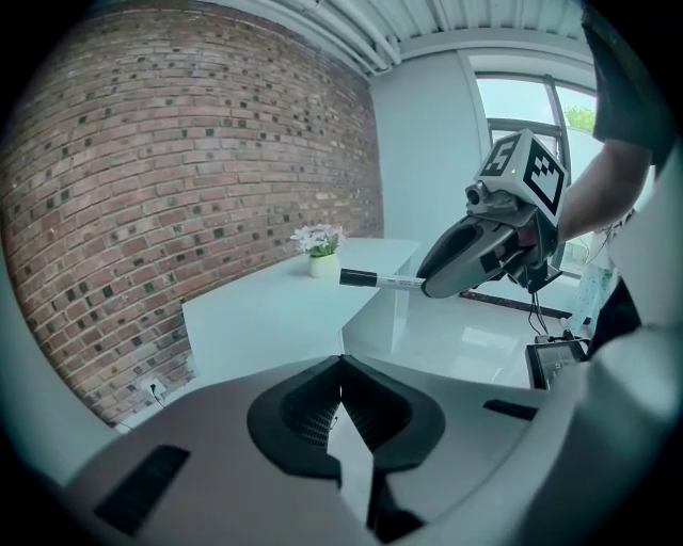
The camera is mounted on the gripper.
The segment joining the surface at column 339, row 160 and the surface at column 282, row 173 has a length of 23 inches.
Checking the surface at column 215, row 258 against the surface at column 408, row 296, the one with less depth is the surface at column 215, row 258.
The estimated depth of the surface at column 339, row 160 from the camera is 45 inches.
